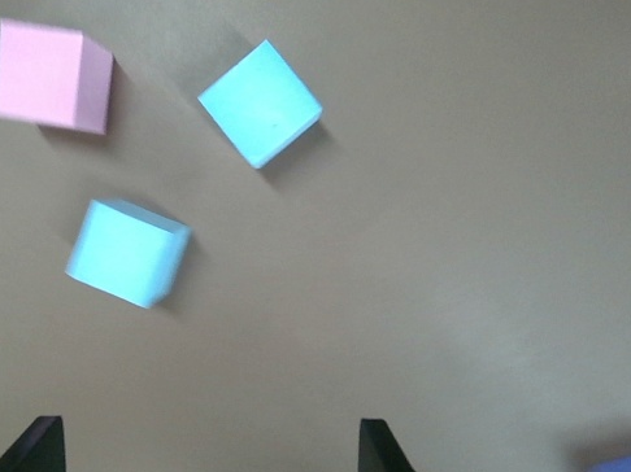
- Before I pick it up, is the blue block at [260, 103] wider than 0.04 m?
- yes
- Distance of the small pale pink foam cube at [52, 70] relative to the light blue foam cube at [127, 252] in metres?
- Approximately 0.136 m.
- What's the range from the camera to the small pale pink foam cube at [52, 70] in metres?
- Roughly 0.346 m.
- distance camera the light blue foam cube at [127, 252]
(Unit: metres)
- Around 0.360 m.
